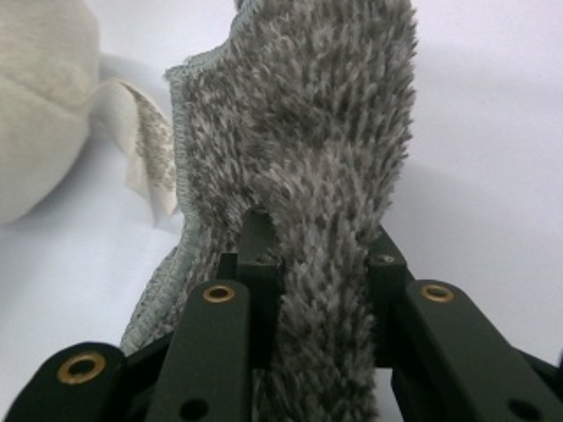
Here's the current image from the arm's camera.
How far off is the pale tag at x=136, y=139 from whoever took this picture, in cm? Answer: About 16.9 cm from the camera.
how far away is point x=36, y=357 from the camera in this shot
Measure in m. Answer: Somewhere near 0.157 m.
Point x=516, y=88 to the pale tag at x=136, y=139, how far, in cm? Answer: Roughly 16.5 cm in a straight line.
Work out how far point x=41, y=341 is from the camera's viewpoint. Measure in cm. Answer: Somewhere near 15.9 cm.
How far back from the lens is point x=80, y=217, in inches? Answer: Its depth is about 7.2 in.
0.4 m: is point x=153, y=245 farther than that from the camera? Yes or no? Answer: No
